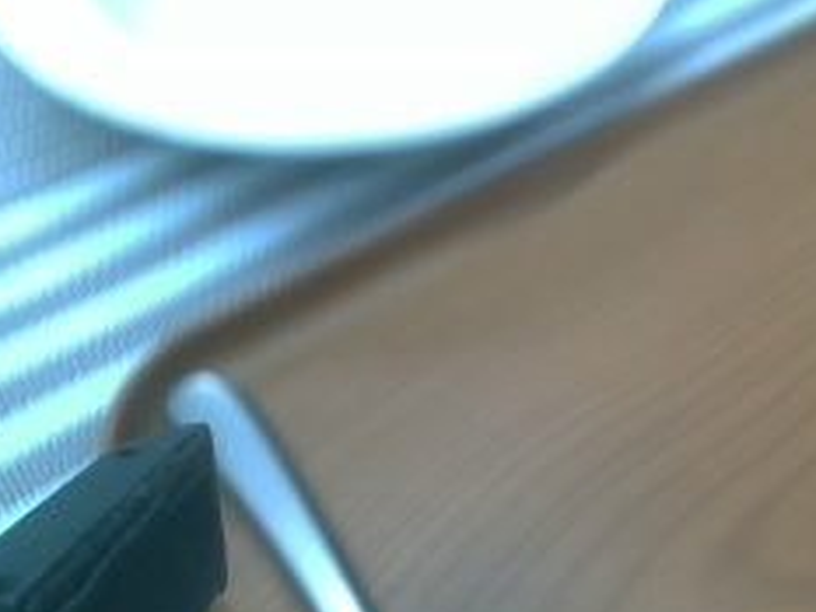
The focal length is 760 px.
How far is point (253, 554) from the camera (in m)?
0.160
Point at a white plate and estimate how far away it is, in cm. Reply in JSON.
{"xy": [313, 71], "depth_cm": 24.2}
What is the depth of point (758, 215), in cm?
21.7
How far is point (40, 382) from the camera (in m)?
0.183
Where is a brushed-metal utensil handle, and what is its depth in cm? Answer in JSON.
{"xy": [211, 400], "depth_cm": 17.5}
